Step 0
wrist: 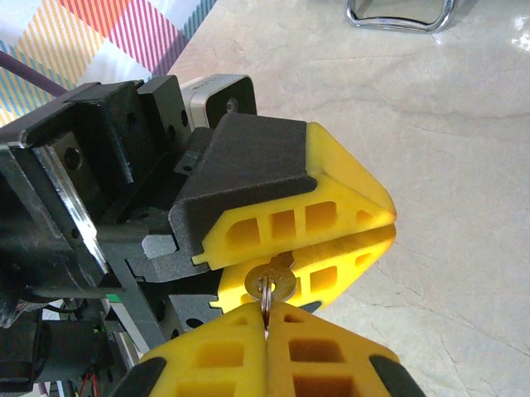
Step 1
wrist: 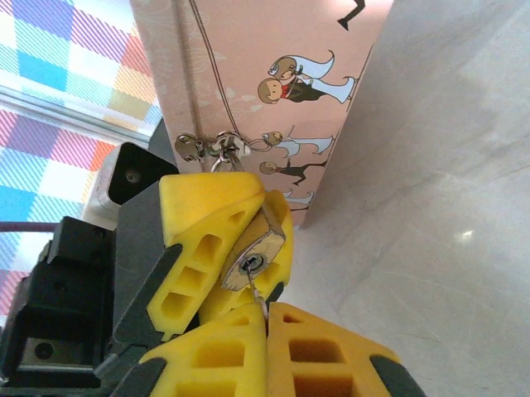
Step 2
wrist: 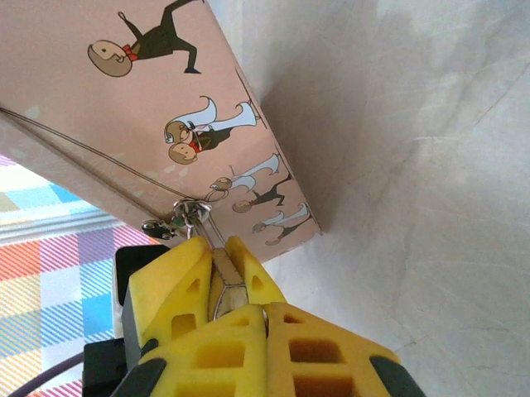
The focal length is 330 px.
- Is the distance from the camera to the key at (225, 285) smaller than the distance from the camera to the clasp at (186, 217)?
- yes
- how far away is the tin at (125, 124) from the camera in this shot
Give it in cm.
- ~11.6 cm
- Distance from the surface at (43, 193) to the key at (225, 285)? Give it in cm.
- ~78.9 cm
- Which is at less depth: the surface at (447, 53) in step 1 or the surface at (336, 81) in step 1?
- the surface at (336, 81) in step 1
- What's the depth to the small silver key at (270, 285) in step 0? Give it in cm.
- ~9.8 cm
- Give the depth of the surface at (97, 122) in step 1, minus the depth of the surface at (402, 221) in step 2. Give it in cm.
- 65.5 cm
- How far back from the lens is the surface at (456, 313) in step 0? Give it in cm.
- ~20.4 cm
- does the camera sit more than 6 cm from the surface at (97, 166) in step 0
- yes
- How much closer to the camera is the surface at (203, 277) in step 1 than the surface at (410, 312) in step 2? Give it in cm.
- 6.4 cm
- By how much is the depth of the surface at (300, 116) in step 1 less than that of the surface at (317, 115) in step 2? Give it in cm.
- 9.6 cm
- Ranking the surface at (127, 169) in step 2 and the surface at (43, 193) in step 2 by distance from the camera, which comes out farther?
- the surface at (43, 193) in step 2
